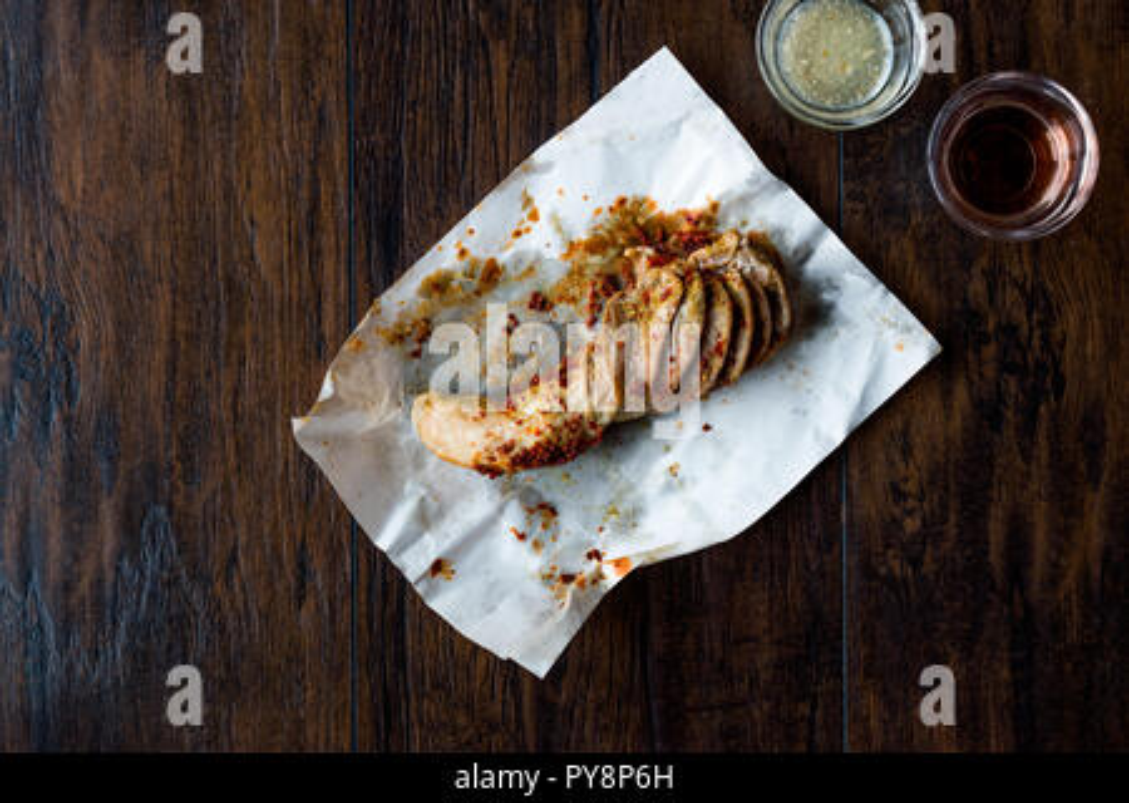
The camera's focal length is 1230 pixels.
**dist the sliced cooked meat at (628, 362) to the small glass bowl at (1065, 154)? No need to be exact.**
Approx. 21 cm.

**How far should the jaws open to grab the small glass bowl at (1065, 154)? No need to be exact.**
Approx. 7 cm.

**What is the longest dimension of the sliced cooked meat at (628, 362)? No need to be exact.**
Approx. 17 cm.

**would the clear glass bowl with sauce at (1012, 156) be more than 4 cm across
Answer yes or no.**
Yes.

